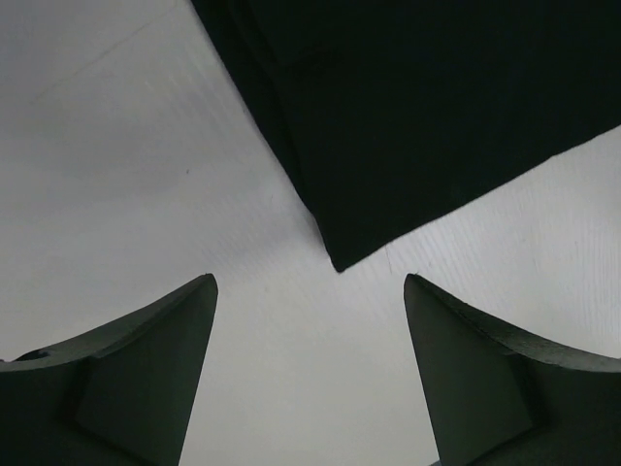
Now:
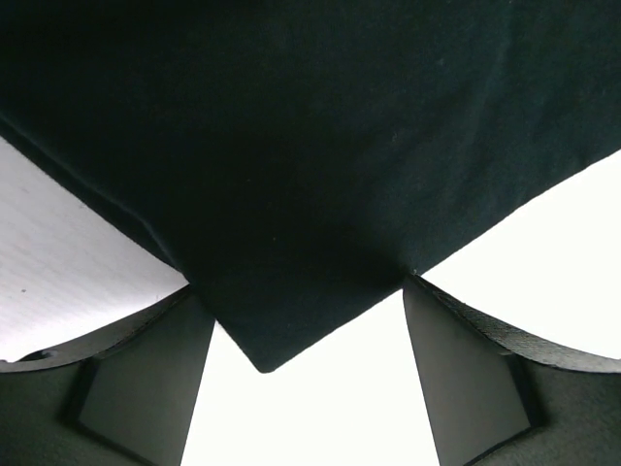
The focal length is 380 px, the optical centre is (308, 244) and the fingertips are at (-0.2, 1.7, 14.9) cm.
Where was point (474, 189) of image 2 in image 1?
[510, 139]
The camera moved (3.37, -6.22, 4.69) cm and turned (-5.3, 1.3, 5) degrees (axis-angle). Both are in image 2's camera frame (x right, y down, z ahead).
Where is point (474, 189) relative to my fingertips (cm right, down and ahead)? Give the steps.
In image 1: (510, 139)
Lens distortion: small
Corrected for the turn = (510, 139) rotated by (5.3, -1.3, -5) degrees = (494, 84)
Disparity in y = 84 − 189 = -105 px
Pixels from centre = 84 − 244 = -160 px
Depth = (focal length × move down − pixels from centre × move ahead) / disparity = (380 × (-6.22) − (-160) × 4.69) / (-105) = (-2363.6 − (-750.4)) / (-105) = -1613.2 / (-105) = 15.4 cm
Right of the camera = (x − centre x) × depth / focal length = (474 − 308) × 15.4 / 380 = 6.7 cm
Down from the camera = (y − centre y) × depth / focal length = (189 − 244) × 15.4 / 380 = -2.2 cm
Offset = (right, down, depth) − fingertips = (6.7, -2.2, 15.4) − (-0.2, 1.7, 14.9) = (6.9, -3.9, 0.5) cm
Between the fingers? no
